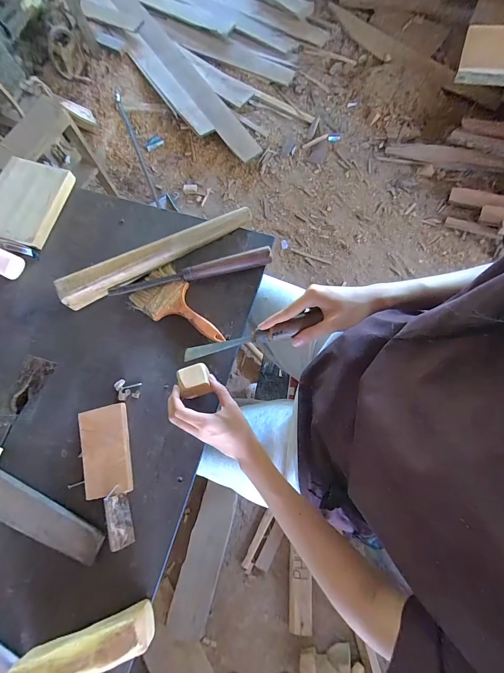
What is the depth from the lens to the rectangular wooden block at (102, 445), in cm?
47.8
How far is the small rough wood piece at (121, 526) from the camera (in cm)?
44.6
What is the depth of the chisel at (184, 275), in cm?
53.9
